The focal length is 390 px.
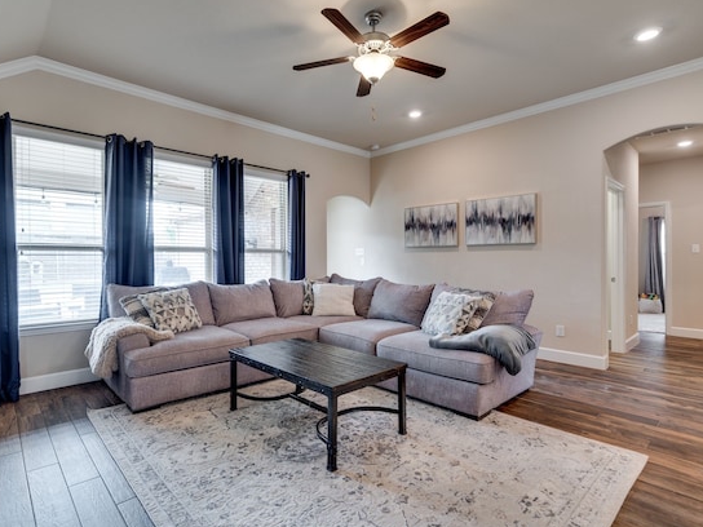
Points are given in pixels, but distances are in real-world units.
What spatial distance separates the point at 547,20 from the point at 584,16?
246mm

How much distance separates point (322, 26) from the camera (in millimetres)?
2923

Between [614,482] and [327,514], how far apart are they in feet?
5.11

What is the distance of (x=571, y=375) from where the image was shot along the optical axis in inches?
161

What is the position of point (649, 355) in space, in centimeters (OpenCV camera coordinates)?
(357, 111, 495)

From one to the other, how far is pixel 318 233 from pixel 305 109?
1807mm

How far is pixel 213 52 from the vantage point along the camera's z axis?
10.7 ft

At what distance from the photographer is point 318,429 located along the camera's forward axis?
2607 mm

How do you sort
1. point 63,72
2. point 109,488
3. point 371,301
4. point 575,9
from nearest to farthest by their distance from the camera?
1. point 109,488
2. point 575,9
3. point 63,72
4. point 371,301

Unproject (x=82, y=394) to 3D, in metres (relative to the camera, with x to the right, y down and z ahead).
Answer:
(-2.33, 1.13, 3.30)

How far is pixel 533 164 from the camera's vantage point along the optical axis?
469cm

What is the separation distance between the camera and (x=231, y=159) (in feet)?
15.3

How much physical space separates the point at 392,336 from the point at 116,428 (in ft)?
7.45

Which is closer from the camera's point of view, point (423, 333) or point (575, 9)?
point (575, 9)

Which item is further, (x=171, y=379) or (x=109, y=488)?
(x=171, y=379)

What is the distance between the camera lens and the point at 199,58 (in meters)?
3.35

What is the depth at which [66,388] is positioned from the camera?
11.3 ft

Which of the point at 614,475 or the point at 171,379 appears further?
the point at 171,379

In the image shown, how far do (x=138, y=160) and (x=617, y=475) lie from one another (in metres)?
4.52

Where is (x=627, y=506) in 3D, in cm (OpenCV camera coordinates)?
(135, 119, 202)

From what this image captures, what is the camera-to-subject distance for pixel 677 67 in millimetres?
3714

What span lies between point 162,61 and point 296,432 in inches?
129

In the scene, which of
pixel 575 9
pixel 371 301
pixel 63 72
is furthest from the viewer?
pixel 371 301
